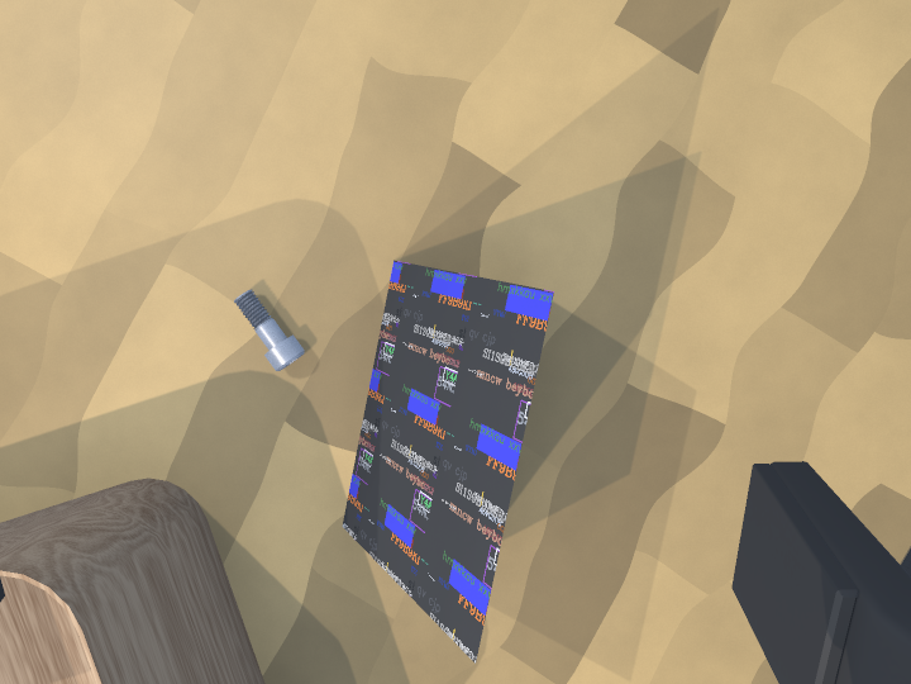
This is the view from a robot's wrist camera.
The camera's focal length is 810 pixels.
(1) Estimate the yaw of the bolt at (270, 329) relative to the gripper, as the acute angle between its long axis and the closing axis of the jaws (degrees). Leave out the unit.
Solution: 55
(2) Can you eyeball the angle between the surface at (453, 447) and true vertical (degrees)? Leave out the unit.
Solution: 31
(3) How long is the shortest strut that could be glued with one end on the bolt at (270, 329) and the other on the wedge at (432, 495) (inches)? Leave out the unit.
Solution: 1.5
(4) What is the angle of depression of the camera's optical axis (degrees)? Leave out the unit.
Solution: 85
